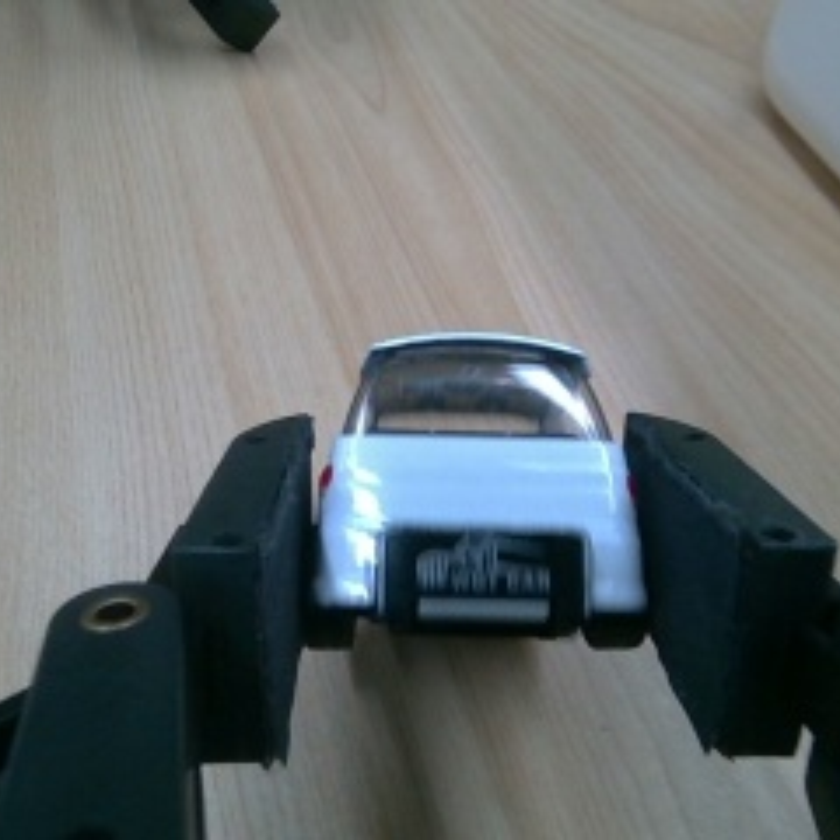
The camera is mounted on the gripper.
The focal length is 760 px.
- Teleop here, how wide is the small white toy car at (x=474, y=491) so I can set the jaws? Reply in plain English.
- From the image, the width of the small white toy car at (x=474, y=491) is estimated at 3.7 cm.
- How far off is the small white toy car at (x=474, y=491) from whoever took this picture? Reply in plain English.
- Relative to the camera, the small white toy car at (x=474, y=491) sits at a depth of 8.9 cm.
